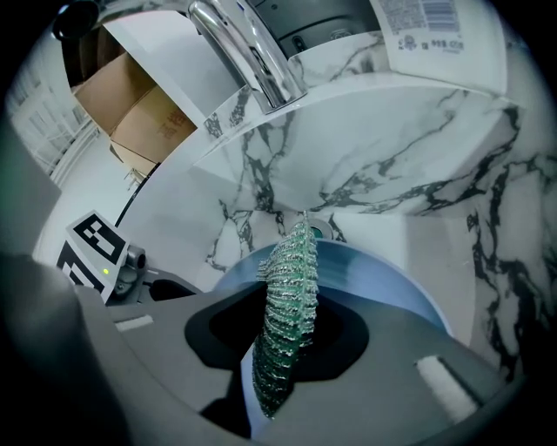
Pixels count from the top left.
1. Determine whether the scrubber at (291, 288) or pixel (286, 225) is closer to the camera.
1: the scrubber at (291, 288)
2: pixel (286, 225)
1
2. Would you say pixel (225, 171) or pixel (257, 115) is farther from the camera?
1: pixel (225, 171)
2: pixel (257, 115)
1
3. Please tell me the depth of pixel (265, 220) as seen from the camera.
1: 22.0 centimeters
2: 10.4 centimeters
1
